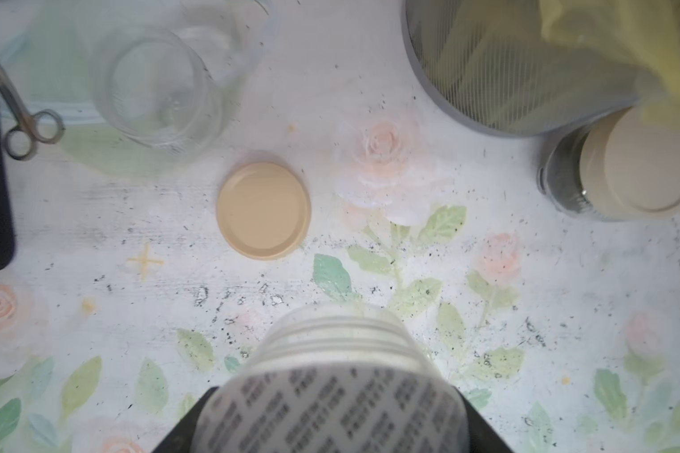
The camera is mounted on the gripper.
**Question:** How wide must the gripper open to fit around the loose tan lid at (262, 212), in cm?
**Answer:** 8.2cm.

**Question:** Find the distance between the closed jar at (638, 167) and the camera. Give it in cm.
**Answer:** 21.7cm.

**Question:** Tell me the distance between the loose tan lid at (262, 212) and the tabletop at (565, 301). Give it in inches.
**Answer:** 11.7in.

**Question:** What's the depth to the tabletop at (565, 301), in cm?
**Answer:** 28.8cm.

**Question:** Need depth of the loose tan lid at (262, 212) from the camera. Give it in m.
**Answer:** 0.262m.

